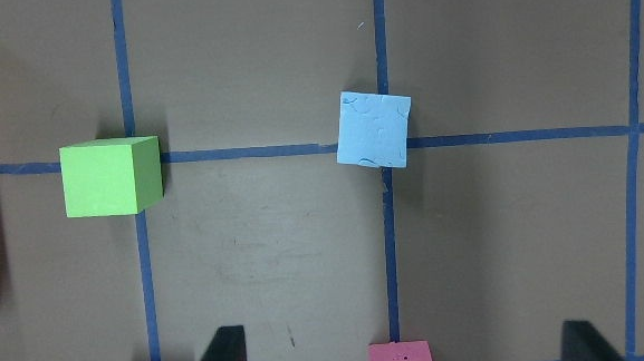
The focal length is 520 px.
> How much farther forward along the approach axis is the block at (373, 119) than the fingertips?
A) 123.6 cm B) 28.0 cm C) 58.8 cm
B) 28.0 cm
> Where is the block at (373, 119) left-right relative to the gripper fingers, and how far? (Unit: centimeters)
left: 0.4 cm
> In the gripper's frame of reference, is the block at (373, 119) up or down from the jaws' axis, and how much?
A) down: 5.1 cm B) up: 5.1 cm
B) up: 5.1 cm
